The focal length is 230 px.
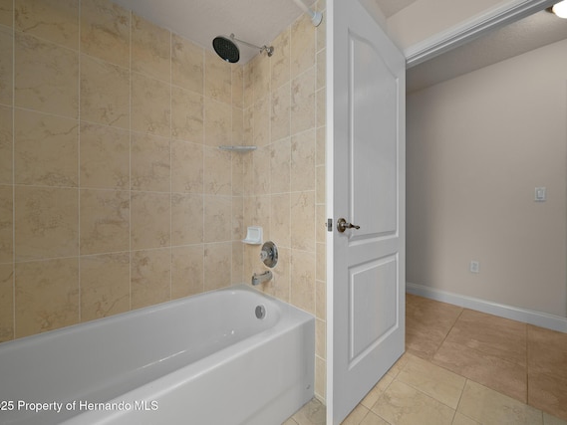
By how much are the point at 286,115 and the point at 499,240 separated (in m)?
2.23

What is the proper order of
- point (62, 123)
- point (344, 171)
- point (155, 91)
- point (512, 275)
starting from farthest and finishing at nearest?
point (512, 275)
point (155, 91)
point (62, 123)
point (344, 171)

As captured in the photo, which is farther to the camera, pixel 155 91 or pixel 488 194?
pixel 488 194

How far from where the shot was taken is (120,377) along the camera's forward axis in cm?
129

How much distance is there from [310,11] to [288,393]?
6.22 feet

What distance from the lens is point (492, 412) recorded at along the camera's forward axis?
3.54ft

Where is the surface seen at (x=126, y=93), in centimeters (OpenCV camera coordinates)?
(-89, -68, 137)

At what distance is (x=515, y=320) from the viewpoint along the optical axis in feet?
6.29

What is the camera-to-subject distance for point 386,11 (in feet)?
4.76

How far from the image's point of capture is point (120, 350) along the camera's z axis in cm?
131

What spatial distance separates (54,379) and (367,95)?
2.01 metres

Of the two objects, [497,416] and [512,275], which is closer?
[497,416]

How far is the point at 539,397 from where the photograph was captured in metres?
1.14

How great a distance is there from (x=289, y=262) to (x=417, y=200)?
77.1 inches

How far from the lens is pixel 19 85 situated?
3.66 ft

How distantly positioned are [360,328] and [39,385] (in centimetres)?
148

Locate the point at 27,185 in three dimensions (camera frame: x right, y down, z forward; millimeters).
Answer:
(-1172, -125, 1139)

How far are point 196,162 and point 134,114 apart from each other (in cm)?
42

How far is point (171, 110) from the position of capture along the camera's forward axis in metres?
1.52

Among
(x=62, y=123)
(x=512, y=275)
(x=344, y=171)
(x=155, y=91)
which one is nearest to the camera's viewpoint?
(x=344, y=171)

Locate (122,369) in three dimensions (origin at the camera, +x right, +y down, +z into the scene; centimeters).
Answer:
(-86, 85, 130)

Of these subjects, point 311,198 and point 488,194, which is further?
point 488,194

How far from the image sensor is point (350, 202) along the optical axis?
1.06 meters
